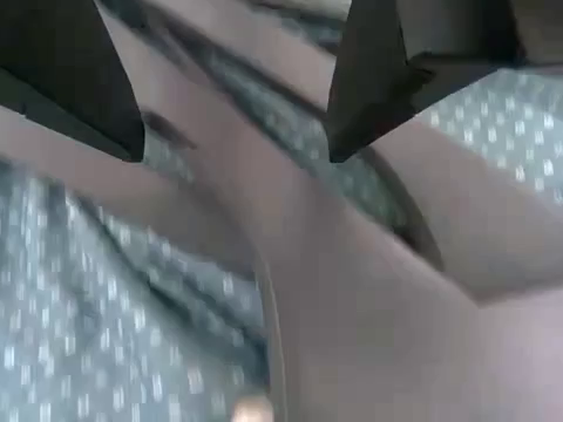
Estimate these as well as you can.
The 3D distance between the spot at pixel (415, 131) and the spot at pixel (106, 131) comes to 103mm.
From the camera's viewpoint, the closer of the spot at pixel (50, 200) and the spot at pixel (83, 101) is the spot at pixel (83, 101).
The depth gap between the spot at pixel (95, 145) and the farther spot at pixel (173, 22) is 66mm.
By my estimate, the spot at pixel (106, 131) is 84mm from the camera.
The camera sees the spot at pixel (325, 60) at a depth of 146mm.
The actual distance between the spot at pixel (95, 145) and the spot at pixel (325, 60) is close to 93mm.
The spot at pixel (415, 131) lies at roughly 137mm from the camera.
